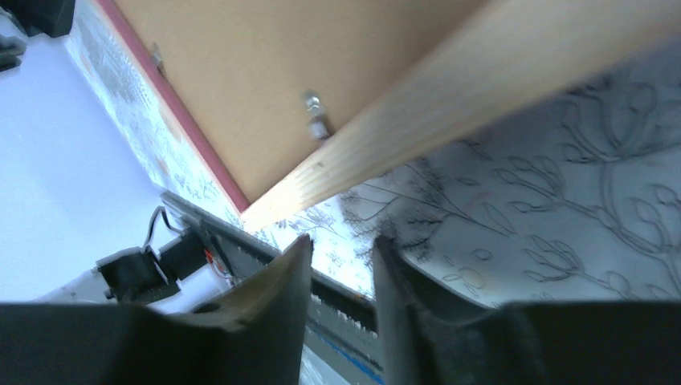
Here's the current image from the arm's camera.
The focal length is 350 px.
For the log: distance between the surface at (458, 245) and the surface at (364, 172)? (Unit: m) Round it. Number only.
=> 0.04
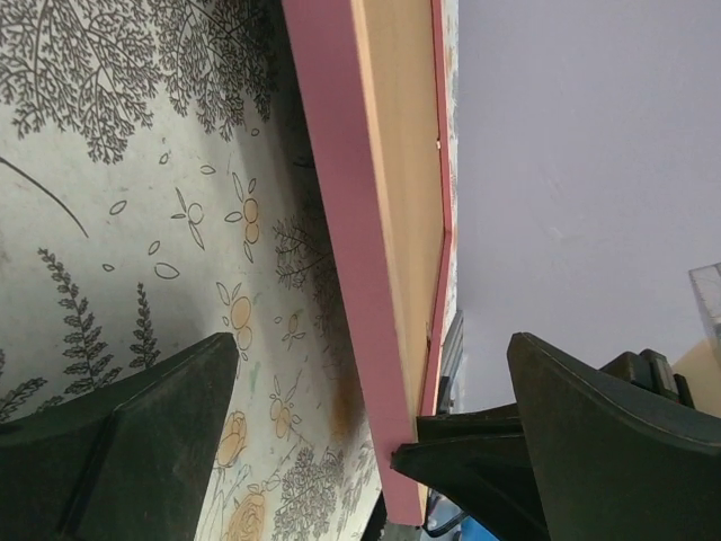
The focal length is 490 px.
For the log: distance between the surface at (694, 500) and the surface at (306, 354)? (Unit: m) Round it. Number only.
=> 0.18
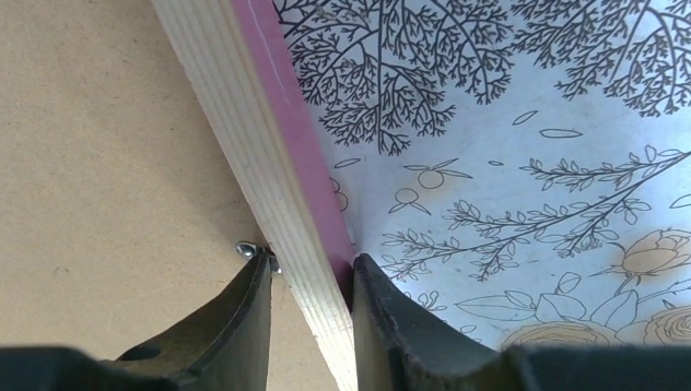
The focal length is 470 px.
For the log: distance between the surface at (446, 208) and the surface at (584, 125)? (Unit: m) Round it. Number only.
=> 0.04
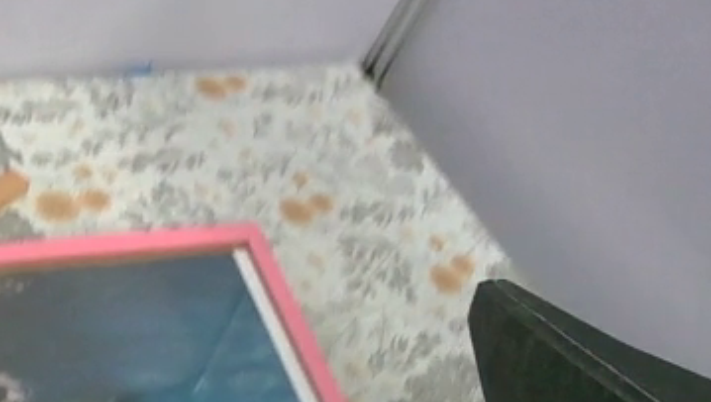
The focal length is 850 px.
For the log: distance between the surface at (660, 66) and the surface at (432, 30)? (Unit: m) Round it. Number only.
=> 0.32
